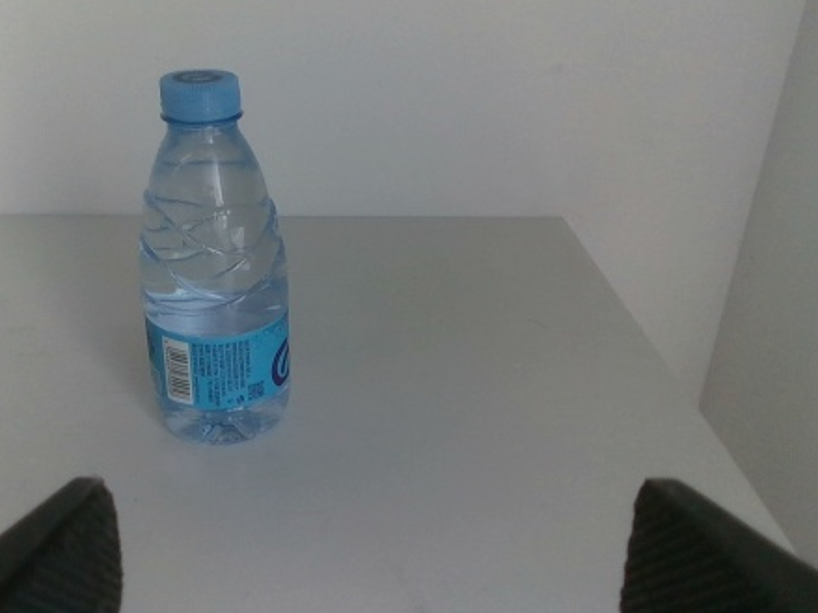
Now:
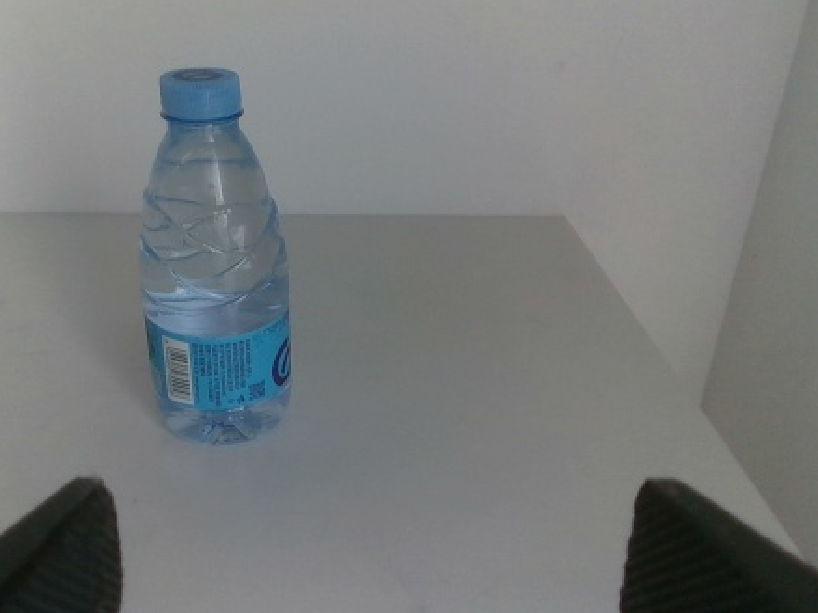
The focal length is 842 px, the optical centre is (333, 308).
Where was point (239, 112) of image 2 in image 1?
[238, 114]
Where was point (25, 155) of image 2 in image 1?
[24, 156]
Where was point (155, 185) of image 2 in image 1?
[155, 186]
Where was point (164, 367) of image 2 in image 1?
[164, 368]
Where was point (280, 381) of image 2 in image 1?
[279, 381]
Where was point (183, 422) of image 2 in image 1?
[183, 422]
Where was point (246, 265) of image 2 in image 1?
[245, 266]
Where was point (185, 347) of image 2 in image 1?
[184, 347]
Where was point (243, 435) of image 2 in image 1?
[242, 434]
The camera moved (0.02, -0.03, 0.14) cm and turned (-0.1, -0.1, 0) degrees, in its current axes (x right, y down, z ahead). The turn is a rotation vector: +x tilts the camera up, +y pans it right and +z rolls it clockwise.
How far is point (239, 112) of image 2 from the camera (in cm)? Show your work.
In image 1: (238, 114)
Lens distortion: small
With the camera's turn undone = (238, 114) rotated by (0.1, 0.1, 0) degrees = (239, 112)
Shift in x = 239 - 239 = 0 px, too small to triangulate
Estimated depth ≈ 35.0 cm
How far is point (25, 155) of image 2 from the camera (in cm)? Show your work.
In image 1: (24, 156)
Lens distortion: small
With the camera's turn undone = (24, 156) rotated by (0.1, 0.1, 0) degrees = (26, 155)
Shift in x = 26 - 25 = 1 px, too small to triangulate
Estimated depth ≈ 62.7 cm
